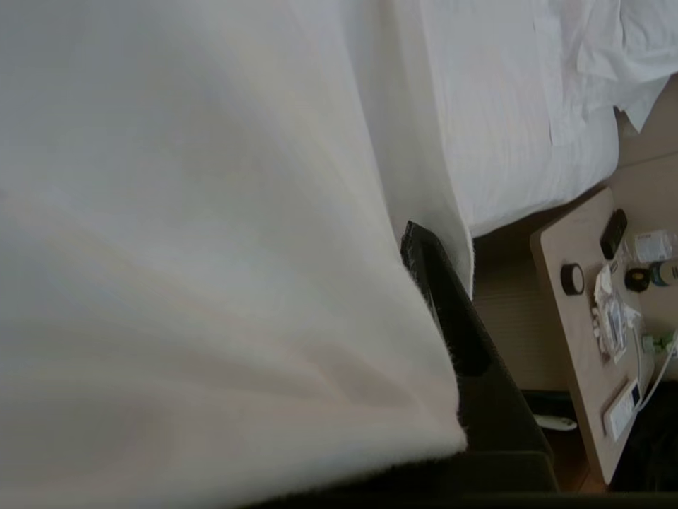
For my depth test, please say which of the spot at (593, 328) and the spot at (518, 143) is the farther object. The spot at (593, 328).
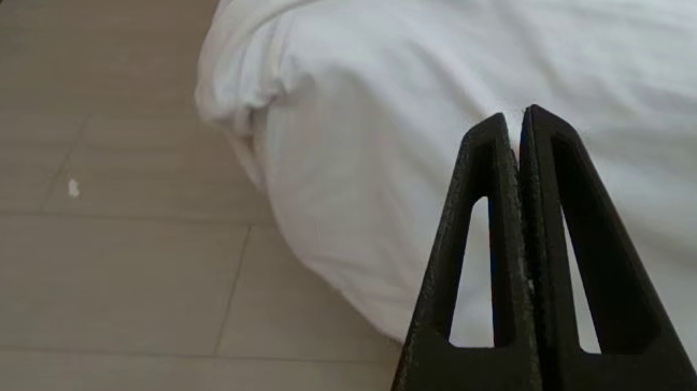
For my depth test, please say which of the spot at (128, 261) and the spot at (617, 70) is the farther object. The spot at (128, 261).
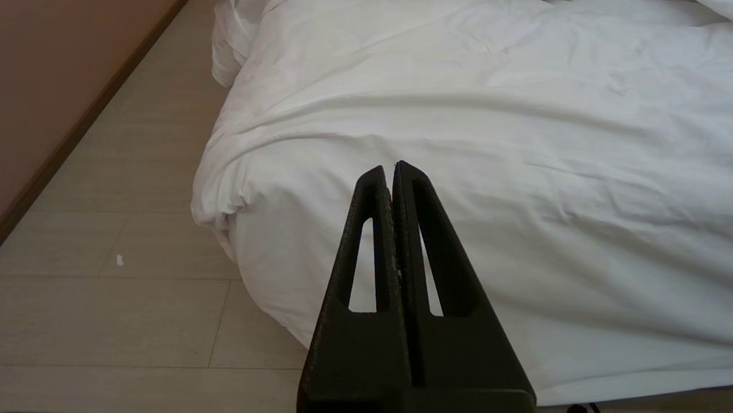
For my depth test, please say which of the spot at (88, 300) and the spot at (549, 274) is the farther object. The spot at (88, 300).
